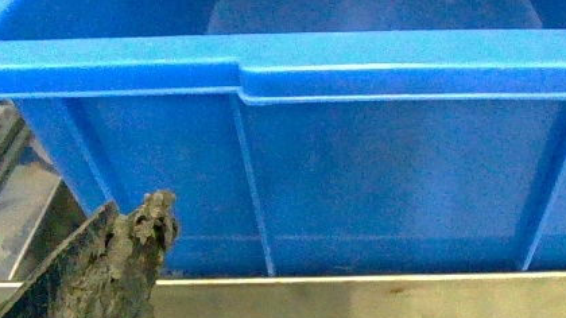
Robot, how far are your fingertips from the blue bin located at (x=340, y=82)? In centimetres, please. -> 8.1 cm
